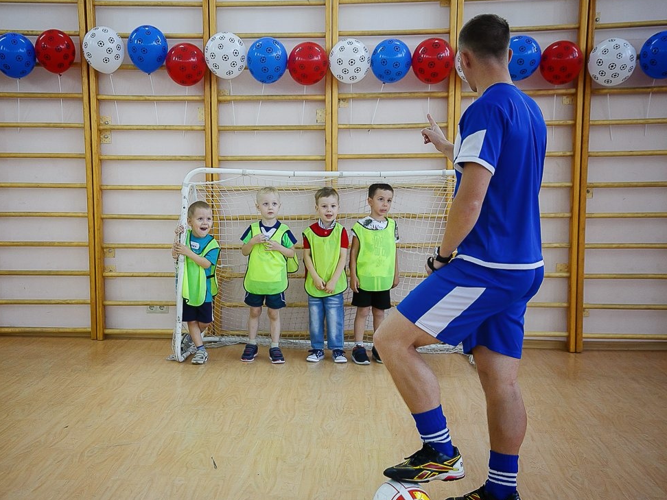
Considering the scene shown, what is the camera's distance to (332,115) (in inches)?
182

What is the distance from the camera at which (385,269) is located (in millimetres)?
4242

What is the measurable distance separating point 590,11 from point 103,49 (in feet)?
12.1

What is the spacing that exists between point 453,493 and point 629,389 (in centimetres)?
198

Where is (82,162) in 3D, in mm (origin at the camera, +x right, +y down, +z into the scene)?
(-2131, -741, 4751)

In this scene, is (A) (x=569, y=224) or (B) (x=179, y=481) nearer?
(B) (x=179, y=481)

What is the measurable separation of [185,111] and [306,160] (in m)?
1.08

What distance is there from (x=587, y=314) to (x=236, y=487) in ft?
11.7

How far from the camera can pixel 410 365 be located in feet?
6.25

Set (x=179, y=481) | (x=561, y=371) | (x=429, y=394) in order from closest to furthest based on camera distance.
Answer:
(x=429, y=394) < (x=179, y=481) < (x=561, y=371)

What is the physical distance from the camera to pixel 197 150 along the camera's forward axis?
187 inches

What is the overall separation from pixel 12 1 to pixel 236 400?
3.72 metres

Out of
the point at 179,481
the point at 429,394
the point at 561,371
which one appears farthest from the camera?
the point at 561,371

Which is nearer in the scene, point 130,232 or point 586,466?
point 586,466

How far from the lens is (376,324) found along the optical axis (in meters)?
4.42

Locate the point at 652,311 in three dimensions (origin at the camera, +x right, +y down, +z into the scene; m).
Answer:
(2.56, 0.50, 4.80)

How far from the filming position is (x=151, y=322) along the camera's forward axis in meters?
4.84

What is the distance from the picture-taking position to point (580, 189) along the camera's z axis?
4.62 m

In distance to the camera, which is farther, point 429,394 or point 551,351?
point 551,351

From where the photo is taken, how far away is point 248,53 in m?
4.28

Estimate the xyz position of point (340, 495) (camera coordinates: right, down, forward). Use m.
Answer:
(0.03, 0.95, 2.21)

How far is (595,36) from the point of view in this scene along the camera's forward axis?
466 centimetres

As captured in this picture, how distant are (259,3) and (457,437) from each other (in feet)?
11.7
